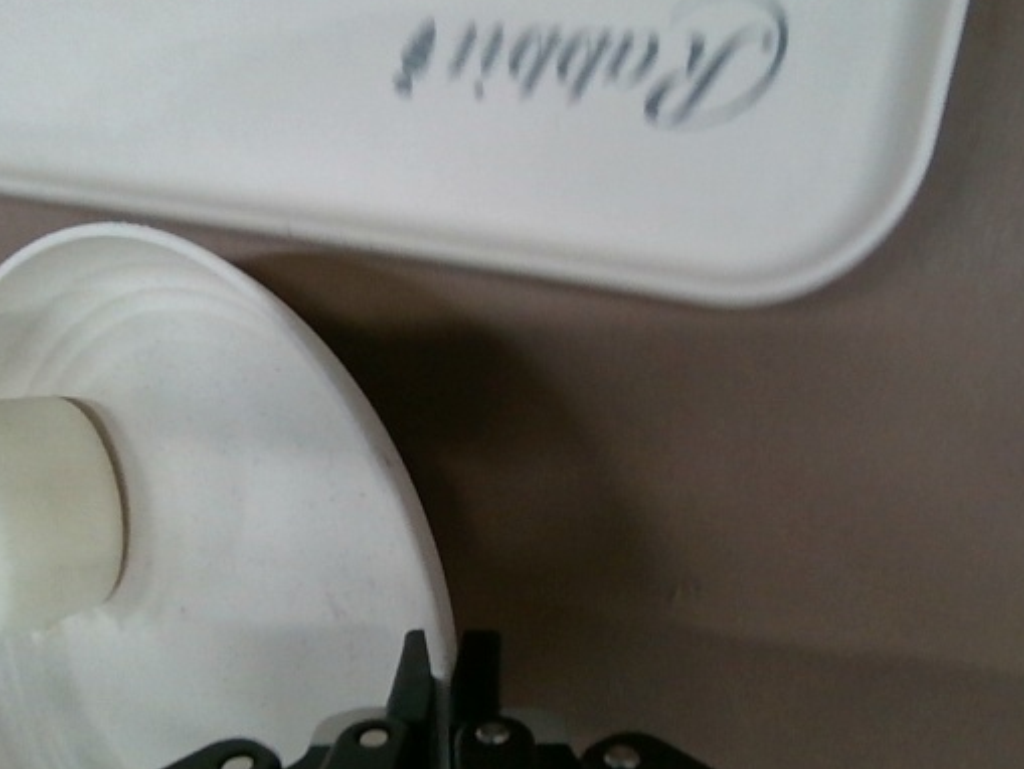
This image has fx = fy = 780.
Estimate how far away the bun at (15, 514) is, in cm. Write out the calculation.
Physical size ~ 6.0 cm
Endpoints: (5, 399), (26, 631)
Size in the image = sqrt((26 - 5)**2 + (631 - 399)**2) = 233 px
Depth = focal length * physical size / size in the image = 780 * 6.0 / 233 = 20.1 cm
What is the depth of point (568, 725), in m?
0.191
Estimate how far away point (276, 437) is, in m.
0.186
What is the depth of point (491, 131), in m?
0.176
